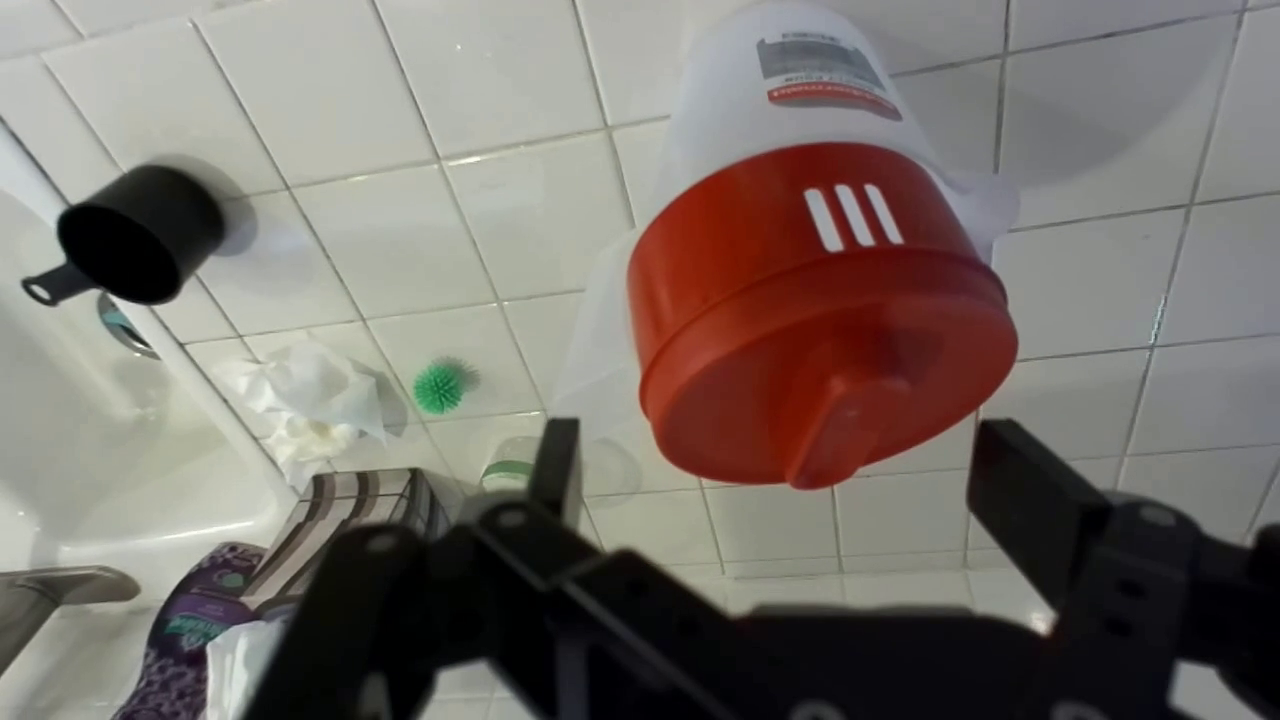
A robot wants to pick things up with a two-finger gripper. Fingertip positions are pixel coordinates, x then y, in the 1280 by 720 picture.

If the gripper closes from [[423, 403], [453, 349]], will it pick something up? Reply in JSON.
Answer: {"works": true}

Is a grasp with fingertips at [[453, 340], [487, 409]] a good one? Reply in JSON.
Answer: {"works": false, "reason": "slips"}

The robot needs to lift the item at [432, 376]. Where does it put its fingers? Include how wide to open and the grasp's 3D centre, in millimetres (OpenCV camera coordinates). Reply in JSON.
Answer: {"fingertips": [[410, 365], [476, 393]], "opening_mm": 55, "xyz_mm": [-158, 15, 584]}

